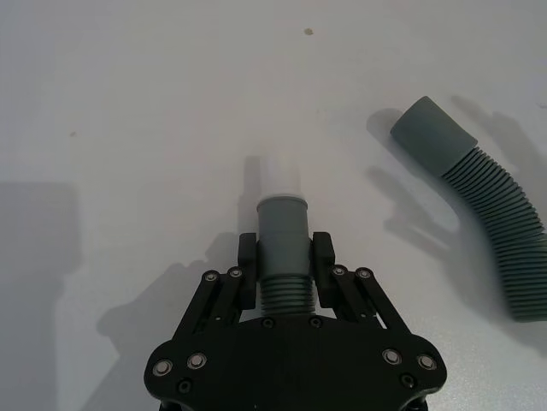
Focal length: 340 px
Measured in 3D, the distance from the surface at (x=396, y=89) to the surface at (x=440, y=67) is 4.8cm.
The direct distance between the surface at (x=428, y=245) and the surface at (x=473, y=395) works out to 8.4cm.
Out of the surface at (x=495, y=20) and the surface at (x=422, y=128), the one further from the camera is the surface at (x=495, y=20).
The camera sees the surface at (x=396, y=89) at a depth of 23.6cm.
